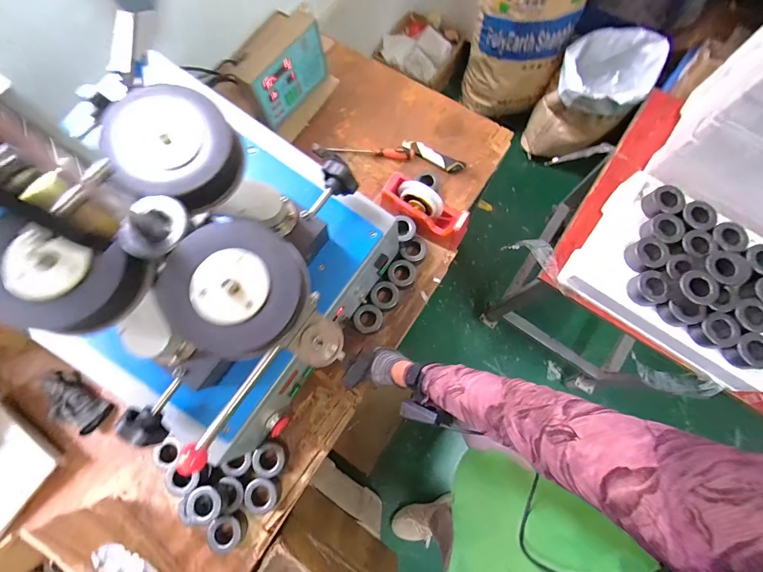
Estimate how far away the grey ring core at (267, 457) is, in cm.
65.9
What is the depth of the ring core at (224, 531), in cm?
62.4
